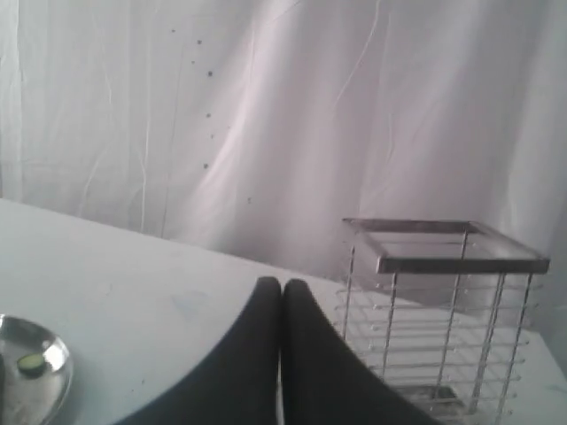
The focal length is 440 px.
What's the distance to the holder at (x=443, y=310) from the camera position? roughly 753 mm
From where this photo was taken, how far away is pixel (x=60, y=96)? roughly 840 mm
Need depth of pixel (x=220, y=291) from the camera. roughly 717 mm
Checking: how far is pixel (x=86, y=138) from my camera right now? roughly 857 mm
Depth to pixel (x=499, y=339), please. roughly 672 mm
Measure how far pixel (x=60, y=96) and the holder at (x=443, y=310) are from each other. roughly 803 mm
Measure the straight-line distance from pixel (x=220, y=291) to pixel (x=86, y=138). roughly 412 mm
